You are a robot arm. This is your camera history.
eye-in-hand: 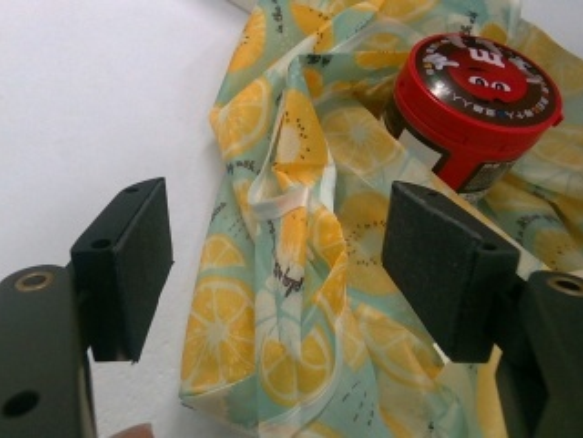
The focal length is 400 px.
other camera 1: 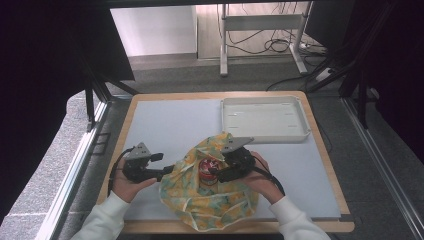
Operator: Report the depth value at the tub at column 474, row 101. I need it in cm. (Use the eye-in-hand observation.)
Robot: 15.3
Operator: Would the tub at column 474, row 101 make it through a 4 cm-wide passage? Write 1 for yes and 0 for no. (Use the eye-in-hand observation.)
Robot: 0
